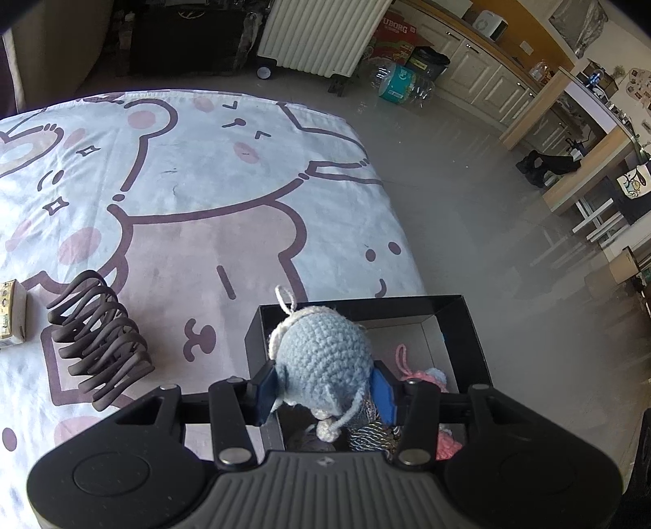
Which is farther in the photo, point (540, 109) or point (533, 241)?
point (540, 109)

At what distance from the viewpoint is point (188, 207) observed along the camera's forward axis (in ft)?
0.95

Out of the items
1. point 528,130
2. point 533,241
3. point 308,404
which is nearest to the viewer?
point 308,404

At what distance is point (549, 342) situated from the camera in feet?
2.43

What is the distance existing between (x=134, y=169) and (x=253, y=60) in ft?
2.78

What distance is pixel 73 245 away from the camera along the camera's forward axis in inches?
8.66

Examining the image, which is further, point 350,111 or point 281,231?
point 350,111

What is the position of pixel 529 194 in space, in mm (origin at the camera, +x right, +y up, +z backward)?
(1101, 530, -1285)

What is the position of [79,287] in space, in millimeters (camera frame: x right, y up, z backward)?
(-180, 5, -170)

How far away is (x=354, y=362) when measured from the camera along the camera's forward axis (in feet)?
0.43

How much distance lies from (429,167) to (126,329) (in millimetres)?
968

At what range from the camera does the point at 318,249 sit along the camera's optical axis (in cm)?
32.5

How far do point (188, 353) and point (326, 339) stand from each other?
0.15 meters

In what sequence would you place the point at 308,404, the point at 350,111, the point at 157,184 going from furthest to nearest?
the point at 350,111 → the point at 157,184 → the point at 308,404

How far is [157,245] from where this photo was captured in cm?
25.7

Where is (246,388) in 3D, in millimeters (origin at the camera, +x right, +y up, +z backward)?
(-28, -34, -104)

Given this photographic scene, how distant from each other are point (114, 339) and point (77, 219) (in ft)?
0.56

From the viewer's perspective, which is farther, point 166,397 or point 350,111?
point 350,111

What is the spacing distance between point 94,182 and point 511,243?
3.657ft

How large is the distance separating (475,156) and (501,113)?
96.8 cm

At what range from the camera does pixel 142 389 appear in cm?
19.8

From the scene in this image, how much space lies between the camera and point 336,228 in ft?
1.15

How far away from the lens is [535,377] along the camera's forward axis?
0.64 m
